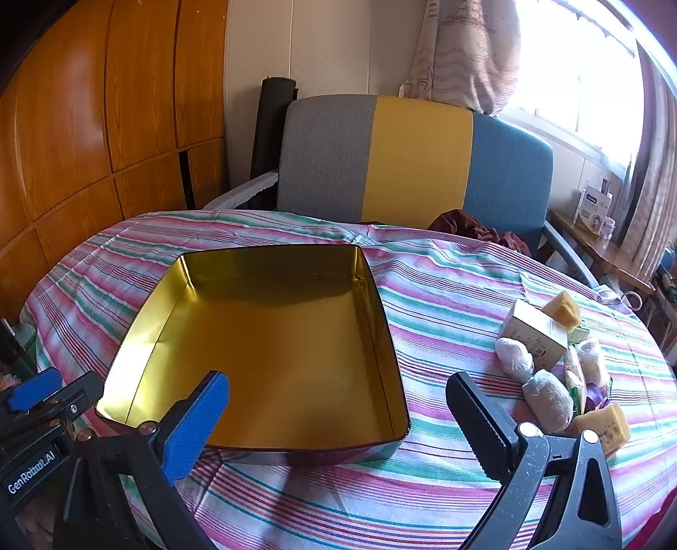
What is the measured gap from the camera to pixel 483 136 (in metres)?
0.710

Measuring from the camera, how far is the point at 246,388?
0.239 metres

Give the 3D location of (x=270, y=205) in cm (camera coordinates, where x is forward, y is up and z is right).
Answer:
(107.3, 39.9, -29.6)

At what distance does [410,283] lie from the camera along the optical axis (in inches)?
15.04

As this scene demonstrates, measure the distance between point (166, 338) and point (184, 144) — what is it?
1.138 metres

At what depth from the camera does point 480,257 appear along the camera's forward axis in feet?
1.473

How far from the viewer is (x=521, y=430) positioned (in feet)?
0.198

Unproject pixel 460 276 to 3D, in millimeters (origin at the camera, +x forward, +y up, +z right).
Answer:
(411, 35, 210)

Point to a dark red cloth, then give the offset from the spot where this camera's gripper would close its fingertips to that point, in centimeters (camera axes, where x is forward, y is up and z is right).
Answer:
[478,231], offset (48.1, 21.1, 37.8)

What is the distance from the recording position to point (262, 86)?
884 mm

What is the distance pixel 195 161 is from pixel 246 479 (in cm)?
134.9

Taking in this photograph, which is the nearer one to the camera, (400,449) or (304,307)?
(400,449)

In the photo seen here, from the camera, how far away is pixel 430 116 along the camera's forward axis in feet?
2.426

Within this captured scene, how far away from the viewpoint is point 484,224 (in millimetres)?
840

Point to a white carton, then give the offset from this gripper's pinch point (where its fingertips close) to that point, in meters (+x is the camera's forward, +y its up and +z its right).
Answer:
(535, 334), offset (0.126, -0.012, 0.248)

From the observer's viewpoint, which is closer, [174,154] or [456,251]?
[456,251]

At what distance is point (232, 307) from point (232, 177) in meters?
1.311

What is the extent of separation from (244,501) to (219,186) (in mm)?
1487
